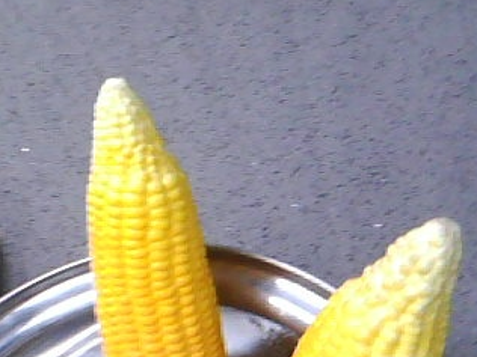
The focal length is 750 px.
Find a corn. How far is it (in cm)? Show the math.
Location: (159, 317)
Opposite edges: (96, 310), (214, 290)
Apparent size = √((214 − 96)² + (310 − 290)²) = 120 px
Actual size ≈ 4.3 cm
Distance = focal length × actual size ÷ apparent size = 750 × 4.3 ÷ 120 = 26.9 cm
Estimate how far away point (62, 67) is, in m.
0.600
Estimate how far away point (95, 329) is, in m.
0.317
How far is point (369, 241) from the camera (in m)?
0.439
